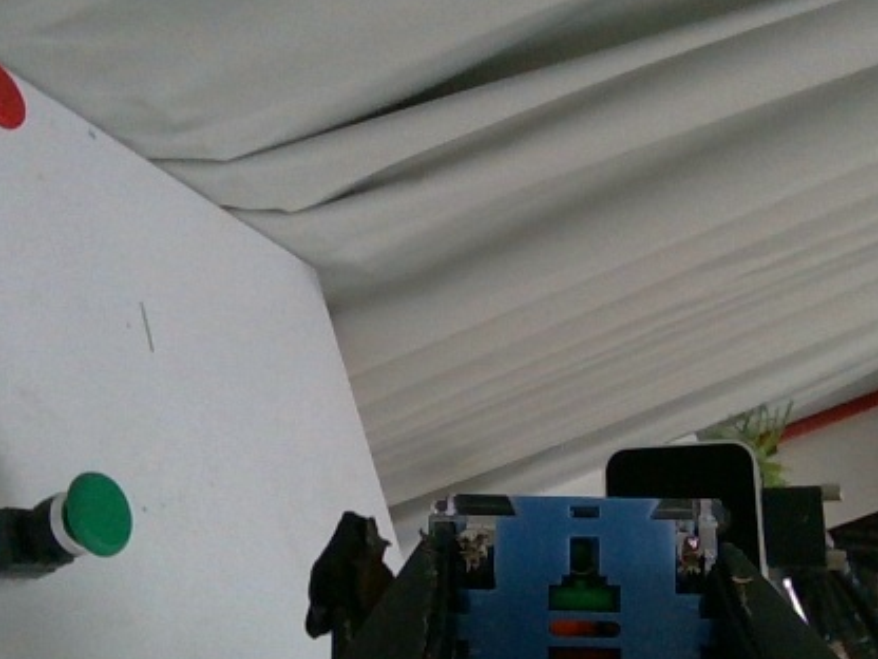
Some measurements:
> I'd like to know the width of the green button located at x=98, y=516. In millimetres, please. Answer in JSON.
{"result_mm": 30}
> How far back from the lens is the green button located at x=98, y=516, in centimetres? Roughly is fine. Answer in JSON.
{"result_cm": 36}
